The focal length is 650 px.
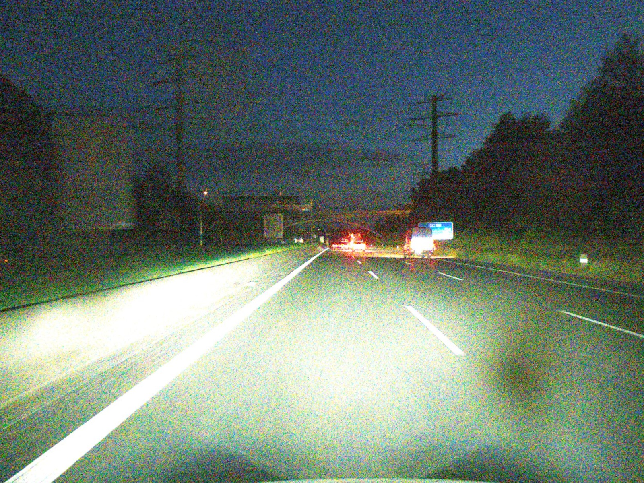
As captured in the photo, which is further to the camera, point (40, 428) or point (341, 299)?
point (341, 299)

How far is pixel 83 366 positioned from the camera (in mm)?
7737

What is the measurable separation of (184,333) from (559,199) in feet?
154

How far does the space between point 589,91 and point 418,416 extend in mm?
46945

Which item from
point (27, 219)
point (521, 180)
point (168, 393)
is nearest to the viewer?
point (168, 393)

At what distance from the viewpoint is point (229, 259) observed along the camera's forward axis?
65.8ft

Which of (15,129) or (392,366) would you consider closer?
(392,366)

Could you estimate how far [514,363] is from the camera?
8184 millimetres

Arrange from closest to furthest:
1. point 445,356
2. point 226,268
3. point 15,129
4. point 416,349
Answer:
point 445,356 < point 416,349 < point 226,268 < point 15,129

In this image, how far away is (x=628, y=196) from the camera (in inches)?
1444

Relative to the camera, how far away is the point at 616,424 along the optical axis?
5.49 meters

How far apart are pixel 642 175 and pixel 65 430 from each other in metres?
39.7

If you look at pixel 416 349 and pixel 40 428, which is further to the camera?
pixel 416 349

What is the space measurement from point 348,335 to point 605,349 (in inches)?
153

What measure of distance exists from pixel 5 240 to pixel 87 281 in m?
47.9

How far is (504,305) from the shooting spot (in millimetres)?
15592

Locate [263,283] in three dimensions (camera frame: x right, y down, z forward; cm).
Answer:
(-207, 142, 2311)

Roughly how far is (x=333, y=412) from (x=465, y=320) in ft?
23.9

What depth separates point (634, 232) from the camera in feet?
117

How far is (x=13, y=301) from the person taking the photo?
6.80 meters

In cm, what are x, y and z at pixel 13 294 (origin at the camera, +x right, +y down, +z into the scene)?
(-316, 52, 681)

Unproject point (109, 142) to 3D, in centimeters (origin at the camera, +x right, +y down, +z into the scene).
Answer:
(-413, -183, 1282)

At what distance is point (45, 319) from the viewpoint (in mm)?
7208
